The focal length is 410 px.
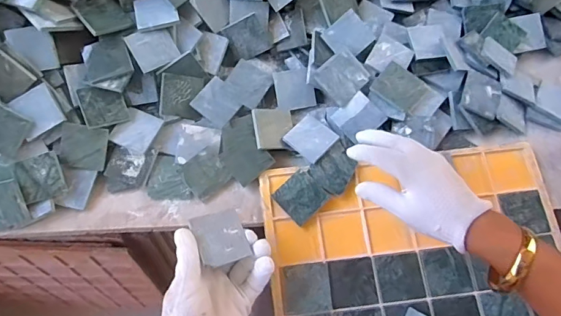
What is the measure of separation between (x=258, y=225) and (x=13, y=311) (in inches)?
29.99

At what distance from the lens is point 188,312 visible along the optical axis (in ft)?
1.135

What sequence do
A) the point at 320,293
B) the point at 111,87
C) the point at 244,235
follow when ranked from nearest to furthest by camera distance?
the point at 244,235, the point at 320,293, the point at 111,87

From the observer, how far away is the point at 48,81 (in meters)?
0.478

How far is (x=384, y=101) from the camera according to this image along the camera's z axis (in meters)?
0.489

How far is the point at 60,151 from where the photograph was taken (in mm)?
483

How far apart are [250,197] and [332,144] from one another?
11.7 cm

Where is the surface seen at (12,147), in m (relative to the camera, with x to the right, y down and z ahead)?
(-0.308, -0.012, 0.469)

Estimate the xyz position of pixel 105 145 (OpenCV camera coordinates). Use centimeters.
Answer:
(-20.7, -1.5, 48.4)

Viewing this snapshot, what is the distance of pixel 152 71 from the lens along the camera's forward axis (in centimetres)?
49.0

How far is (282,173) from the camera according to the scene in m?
0.486

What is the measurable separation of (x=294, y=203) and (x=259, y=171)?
2.21 inches

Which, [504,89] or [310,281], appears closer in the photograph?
[310,281]

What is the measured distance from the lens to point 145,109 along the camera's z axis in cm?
51.5

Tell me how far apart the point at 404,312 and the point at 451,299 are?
0.175 ft

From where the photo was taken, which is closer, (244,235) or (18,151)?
(244,235)

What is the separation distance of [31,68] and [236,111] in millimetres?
235

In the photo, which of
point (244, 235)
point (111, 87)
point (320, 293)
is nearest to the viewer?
point (244, 235)

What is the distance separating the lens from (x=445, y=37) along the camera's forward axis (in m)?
0.520

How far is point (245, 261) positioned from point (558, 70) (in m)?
0.509

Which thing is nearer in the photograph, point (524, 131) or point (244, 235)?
point (244, 235)

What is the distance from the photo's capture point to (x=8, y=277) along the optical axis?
2.341ft

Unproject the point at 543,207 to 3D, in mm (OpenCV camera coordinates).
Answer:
(306, 57, 475)
